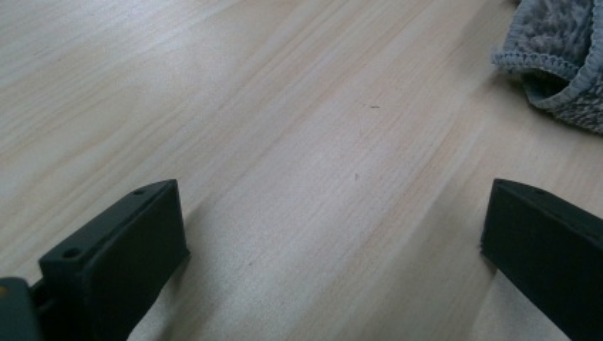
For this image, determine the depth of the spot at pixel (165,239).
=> It's 2.9 inches away.
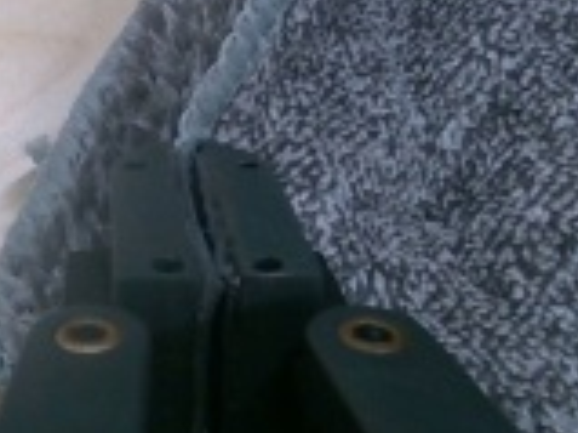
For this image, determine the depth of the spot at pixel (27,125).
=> It's 5.0 inches away.
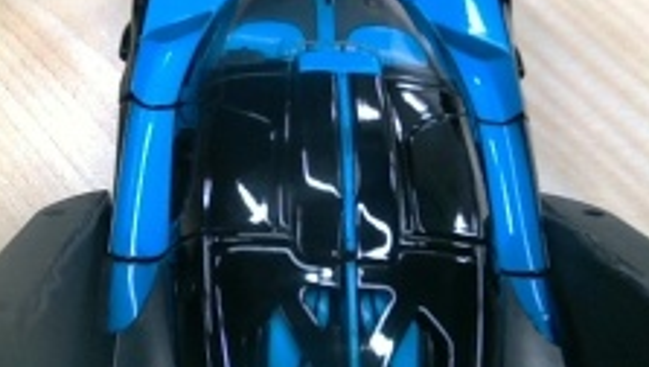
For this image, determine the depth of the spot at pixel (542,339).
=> It's 3.1 inches away.
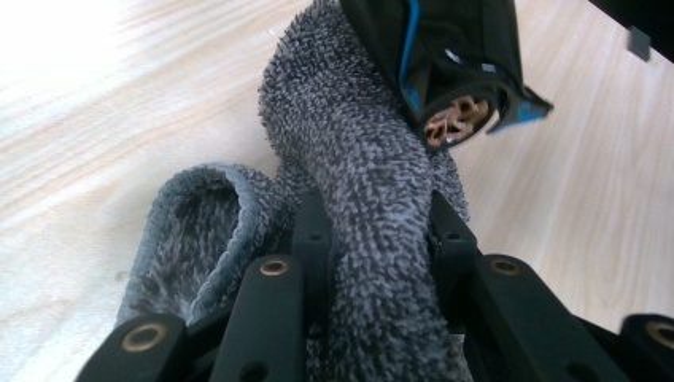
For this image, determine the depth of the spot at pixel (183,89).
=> It's 5.6 inches away.
